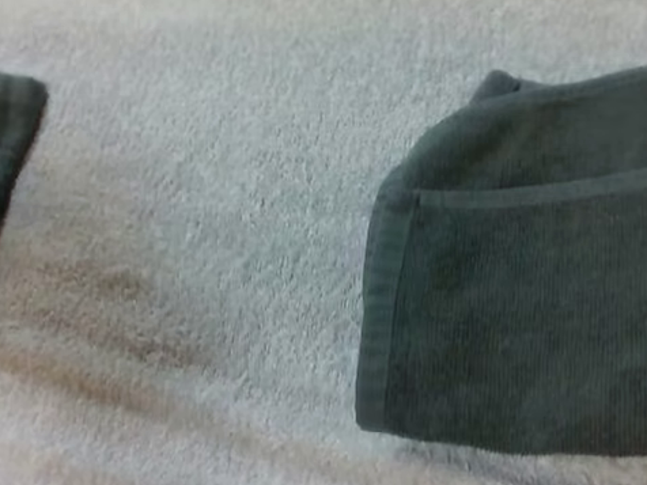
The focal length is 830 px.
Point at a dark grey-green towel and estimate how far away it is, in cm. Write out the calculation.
Position in the image: (538, 280)
Opposite edges: (527, 452), (552, 86)
Apparent size = √((552 − 527)² + (452 − 86)²) = 367 px
Actual size ≈ 17.5 cm
Depth = focal length × actual size / apparent size = 830 × 17.5 / 367 = 39.6 cm
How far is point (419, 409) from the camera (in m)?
0.378
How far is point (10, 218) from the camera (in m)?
0.508
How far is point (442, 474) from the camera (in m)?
0.377
